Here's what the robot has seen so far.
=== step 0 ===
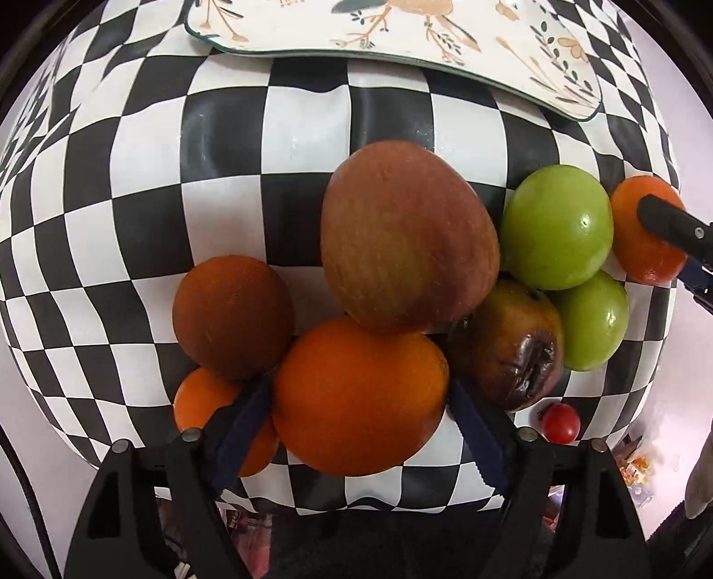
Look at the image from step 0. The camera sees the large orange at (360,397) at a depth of nine centimetres.
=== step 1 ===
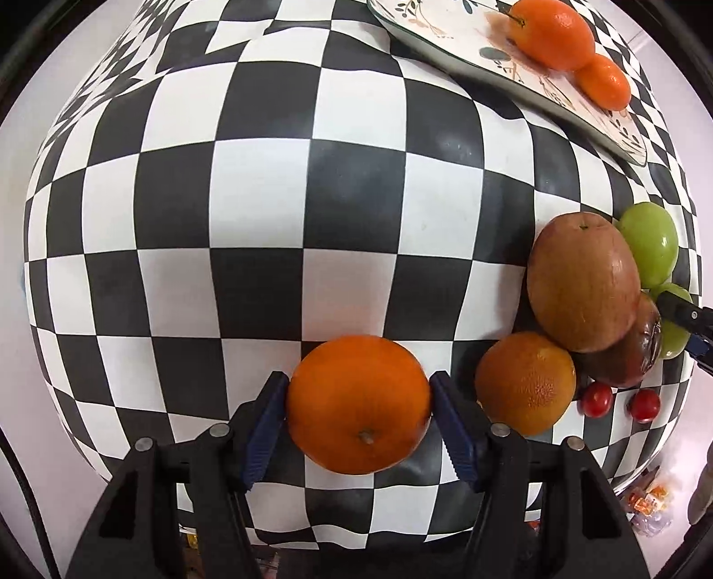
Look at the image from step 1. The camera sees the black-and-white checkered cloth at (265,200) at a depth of nine centimetres.
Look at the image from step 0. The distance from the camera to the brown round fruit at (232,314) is nine centimetres.
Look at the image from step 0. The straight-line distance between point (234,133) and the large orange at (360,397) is eleven centimetres.
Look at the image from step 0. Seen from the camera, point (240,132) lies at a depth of nine centimetres.
